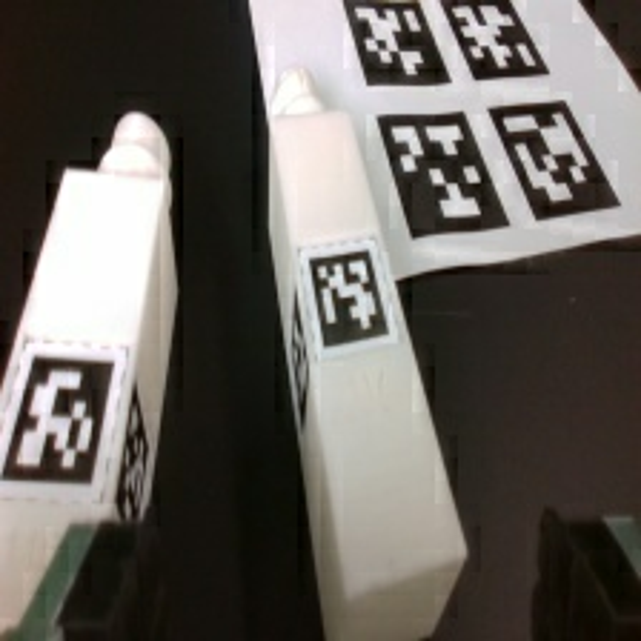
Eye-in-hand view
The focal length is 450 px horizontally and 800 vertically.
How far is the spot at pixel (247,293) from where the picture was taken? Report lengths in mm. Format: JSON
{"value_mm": 172}
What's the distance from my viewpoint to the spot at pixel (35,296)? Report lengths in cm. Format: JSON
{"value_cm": 12.5}
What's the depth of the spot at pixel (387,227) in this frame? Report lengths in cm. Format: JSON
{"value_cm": 19.2}
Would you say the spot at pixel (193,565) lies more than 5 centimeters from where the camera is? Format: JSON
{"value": true}
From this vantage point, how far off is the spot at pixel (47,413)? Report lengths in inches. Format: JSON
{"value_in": 4.4}
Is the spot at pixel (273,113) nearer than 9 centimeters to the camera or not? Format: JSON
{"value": false}
